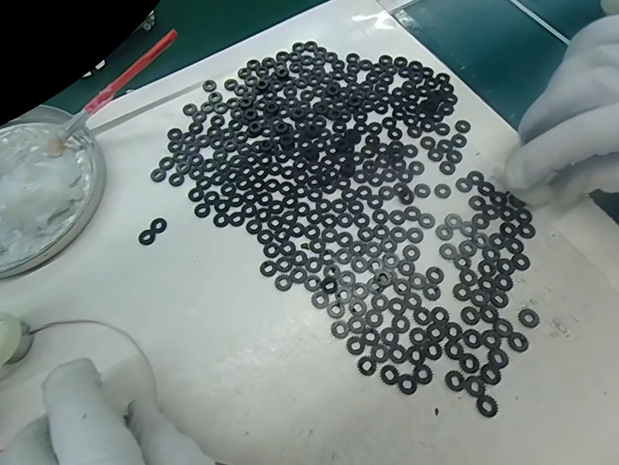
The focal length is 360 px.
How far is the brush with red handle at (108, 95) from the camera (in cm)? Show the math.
Opposite edges: (47, 153), (173, 29)
Physical size: about 12.5 cm
Size in the image = sqrt((173 - 47)^2 + (153 - 29)^2) = 177 px
Depth = focal length * physical size / size in the image = 360 * 12.5 / 177 = 25.4 cm
